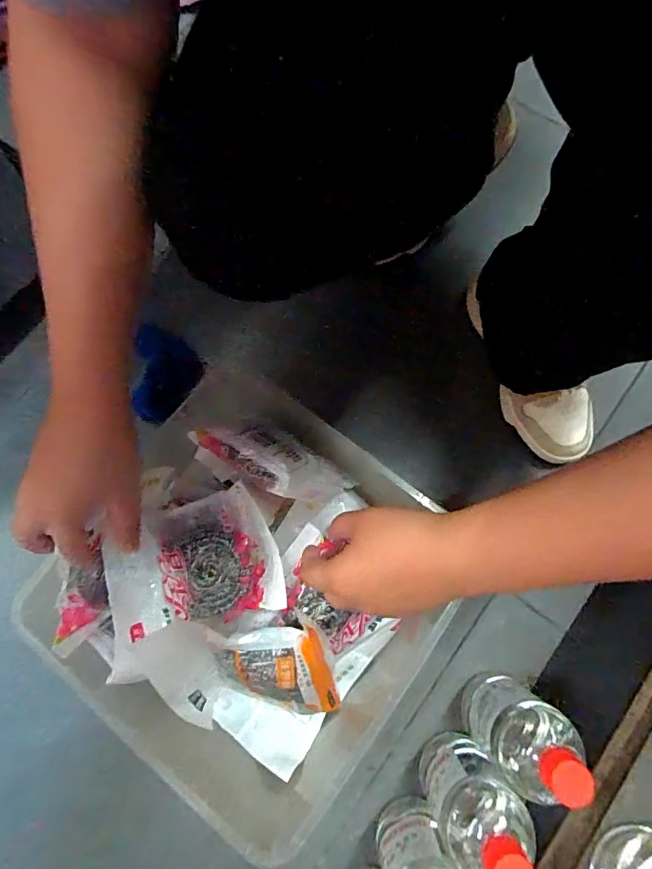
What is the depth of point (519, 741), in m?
0.370
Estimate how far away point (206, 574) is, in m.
0.388
